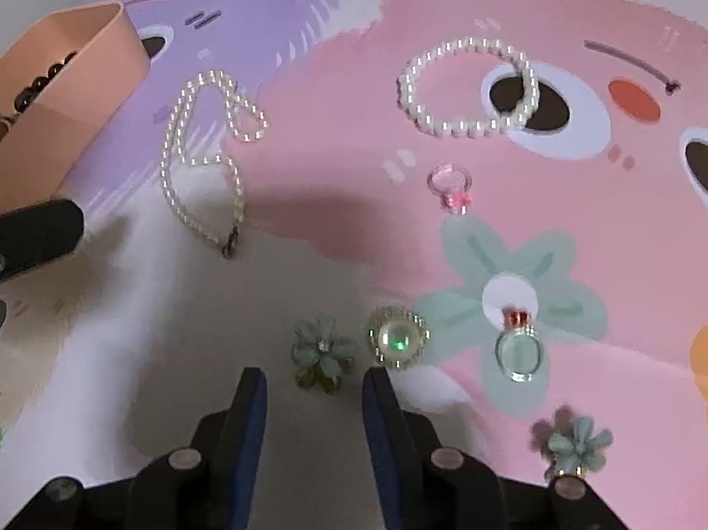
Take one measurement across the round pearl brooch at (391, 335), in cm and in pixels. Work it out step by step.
Actual size: about 2.1 cm
Edges: (367, 325), (423, 350)
Size in the image = sqrt((423 - 367)^2 + (350 - 325)^2) = 61 px
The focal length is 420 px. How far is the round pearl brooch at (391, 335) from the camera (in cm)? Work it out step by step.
Depth = focal length * actual size / size in the image = 420 * 2.1 / 61 = 14.5 cm
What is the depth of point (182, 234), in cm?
16.9
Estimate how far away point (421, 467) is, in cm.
7.7
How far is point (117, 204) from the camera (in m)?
0.184
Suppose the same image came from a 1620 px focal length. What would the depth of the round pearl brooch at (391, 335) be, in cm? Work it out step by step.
Depth = focal length * actual size / size in the image = 1620 * 2.1 / 61 = 55.8 cm
